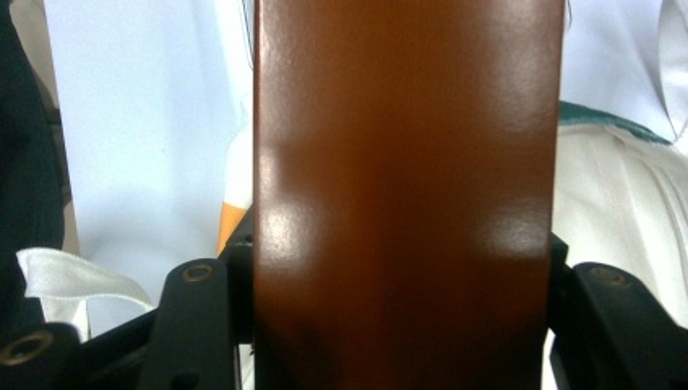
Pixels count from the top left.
(1) Please tell me the depth of the point at (151, 18) as seen from the camera. Measure in inches.
Solution: The point at (151, 18) sits 9.0in from the camera.
(2) How far does the camera sit from the point at (103, 145) in inches?
Solution: The distance from the camera to the point at (103, 145) comes out to 8.8in.
(3) Find the depth of the point at (485, 116). Measure in inches.
Solution: The range from the camera to the point at (485, 116) is 2.6in.
(4) how far away is the point at (151, 18) from the point at (485, 116)
Measure in inches.
Solution: The direct distance between the point at (485, 116) and the point at (151, 18) works out to 9.6in.
(5) Does the gap between the lens and the point at (346, 311) exceed 1.7in? Answer yes or no.
Solution: Yes.
(6) camera to the point at (198, 186) distance pls
Measure in inches.
Solution: The distance from the camera to the point at (198, 186) comes out to 9.0in.
